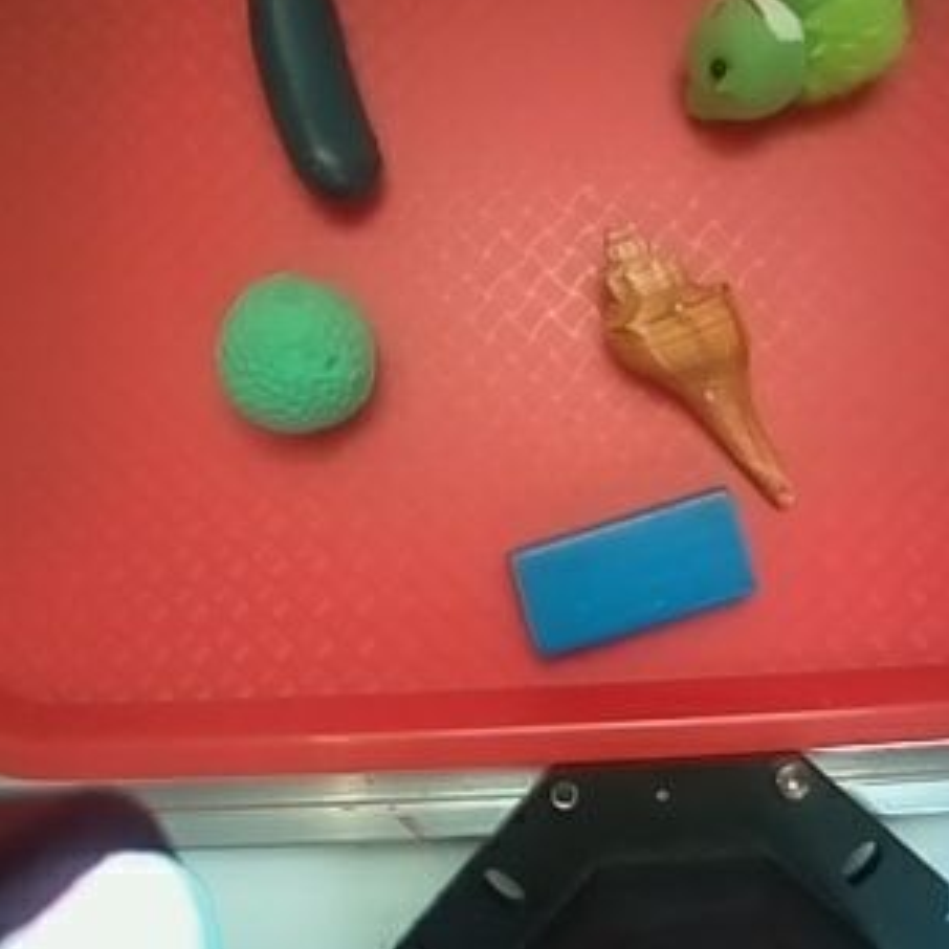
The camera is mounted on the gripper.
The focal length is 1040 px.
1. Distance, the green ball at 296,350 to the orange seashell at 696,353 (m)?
Around 0.100 meters.
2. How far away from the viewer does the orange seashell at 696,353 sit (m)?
Around 0.267 meters.
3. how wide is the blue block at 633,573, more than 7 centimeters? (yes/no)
No.
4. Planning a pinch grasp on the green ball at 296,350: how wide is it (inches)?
Around 1.5 inches.
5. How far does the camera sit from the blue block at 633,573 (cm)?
Around 27.5 centimeters.
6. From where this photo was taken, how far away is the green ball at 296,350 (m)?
Around 0.254 meters.
